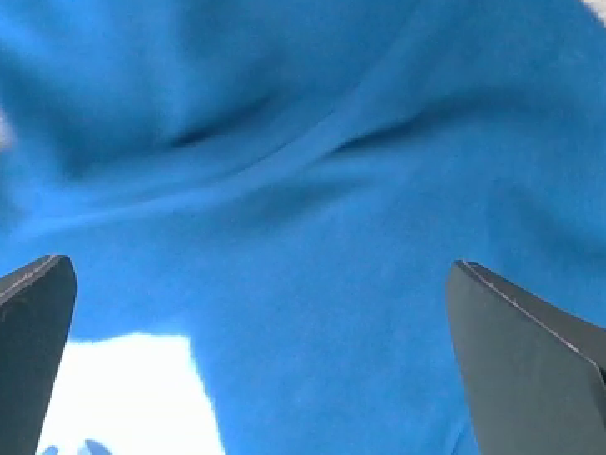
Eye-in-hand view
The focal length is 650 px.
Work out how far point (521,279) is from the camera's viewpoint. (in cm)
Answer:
20.2 centimetres.
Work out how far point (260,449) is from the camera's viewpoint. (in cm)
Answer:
25.9 centimetres.
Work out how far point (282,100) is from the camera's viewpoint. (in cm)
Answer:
21.4 centimetres.
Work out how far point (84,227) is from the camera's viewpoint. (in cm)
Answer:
26.2 centimetres.
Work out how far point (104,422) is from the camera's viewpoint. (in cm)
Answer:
29.0 centimetres.
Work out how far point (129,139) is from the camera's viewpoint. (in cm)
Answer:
24.1 centimetres.
